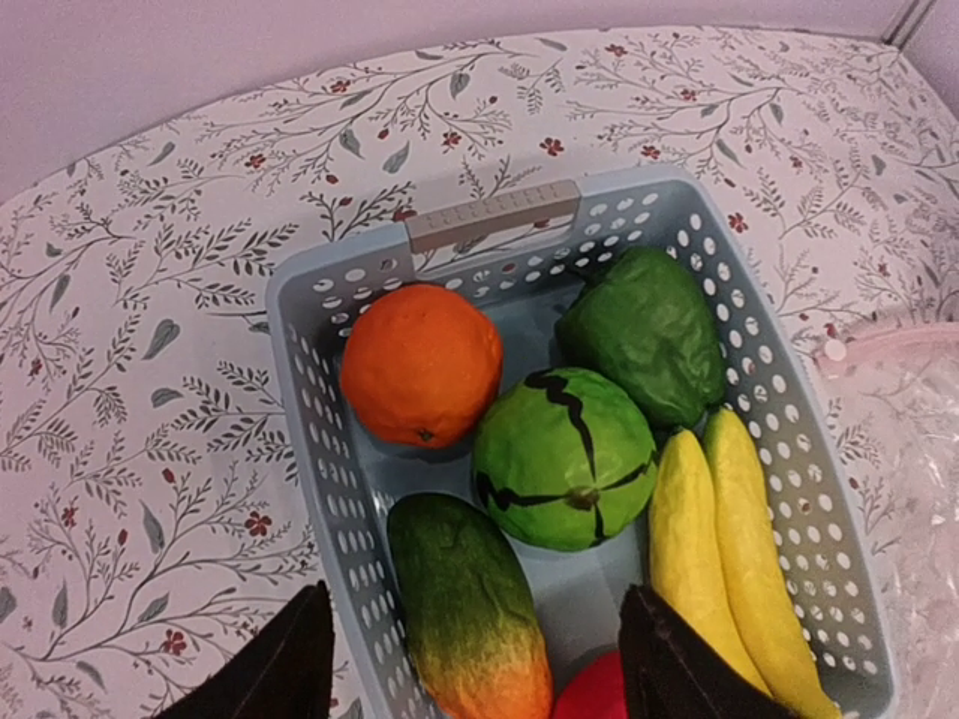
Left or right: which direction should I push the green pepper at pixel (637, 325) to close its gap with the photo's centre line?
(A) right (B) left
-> (B)
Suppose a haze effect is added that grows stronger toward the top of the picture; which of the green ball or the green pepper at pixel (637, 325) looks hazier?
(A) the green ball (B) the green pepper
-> (B)
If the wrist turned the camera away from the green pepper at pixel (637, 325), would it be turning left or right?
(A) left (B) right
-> (A)
